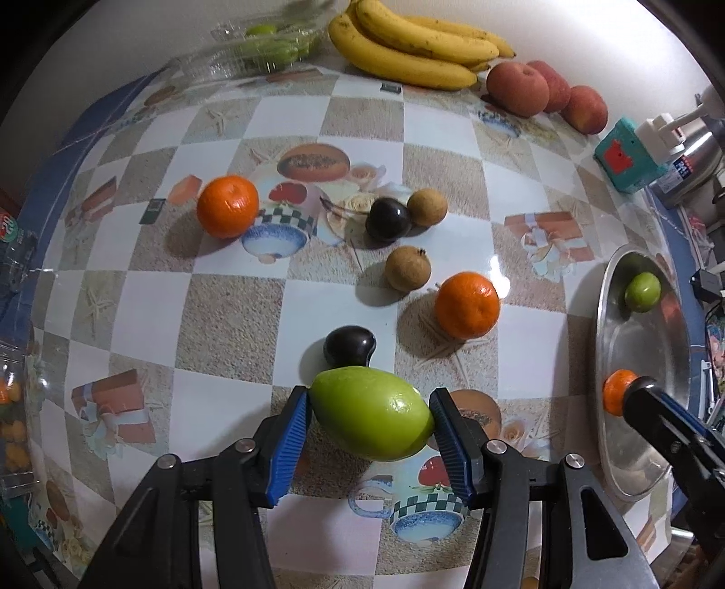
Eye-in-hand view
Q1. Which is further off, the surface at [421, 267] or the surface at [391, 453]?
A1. The surface at [421, 267], it's more distant.

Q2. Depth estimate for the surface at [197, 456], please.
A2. Approximately 13.0cm.

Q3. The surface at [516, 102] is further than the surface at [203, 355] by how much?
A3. I'd say 5.5cm.

